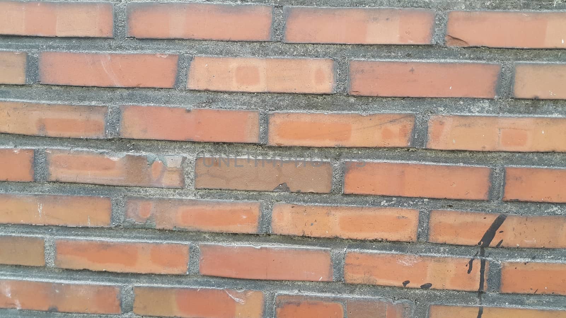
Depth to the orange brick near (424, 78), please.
about 0.608 metres
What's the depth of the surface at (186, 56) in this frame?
about 0.619 metres
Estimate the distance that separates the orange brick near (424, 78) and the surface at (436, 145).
about 0.101 metres
